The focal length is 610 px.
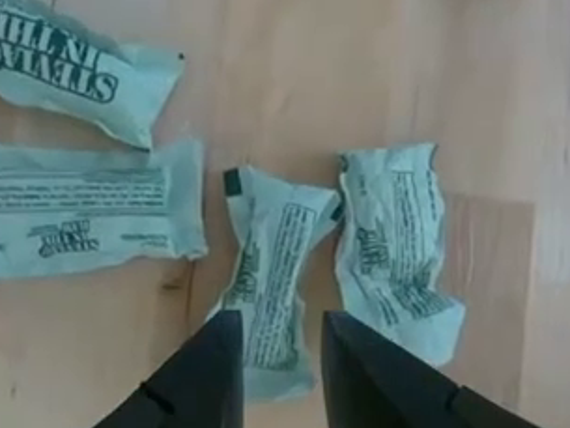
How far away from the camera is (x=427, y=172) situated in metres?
0.156

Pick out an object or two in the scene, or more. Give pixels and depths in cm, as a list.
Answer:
- single packet (270, 271): 13.9 cm
- wooden table (113, 376): 13.8 cm

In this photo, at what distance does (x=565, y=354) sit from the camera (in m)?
0.165

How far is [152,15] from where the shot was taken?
0.478 ft

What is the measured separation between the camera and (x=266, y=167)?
150mm

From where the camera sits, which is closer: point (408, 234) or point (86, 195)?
point (86, 195)

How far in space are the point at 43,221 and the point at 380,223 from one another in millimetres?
78

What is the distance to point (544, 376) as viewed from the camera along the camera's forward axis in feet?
0.535

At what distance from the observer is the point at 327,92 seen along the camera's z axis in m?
0.154

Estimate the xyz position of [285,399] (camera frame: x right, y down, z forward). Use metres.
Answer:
(0.000, 0.044, 0.143)

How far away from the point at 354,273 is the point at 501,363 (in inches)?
1.88

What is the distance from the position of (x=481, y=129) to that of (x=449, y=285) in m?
0.041

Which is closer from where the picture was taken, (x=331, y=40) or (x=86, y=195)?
(x=86, y=195)

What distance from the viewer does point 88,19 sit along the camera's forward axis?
142 mm

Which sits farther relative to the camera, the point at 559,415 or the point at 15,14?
the point at 559,415

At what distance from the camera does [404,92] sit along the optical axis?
159 mm

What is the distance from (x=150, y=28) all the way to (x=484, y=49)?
0.086m

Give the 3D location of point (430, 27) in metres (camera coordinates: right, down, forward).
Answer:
(0.037, -0.048, 0.162)
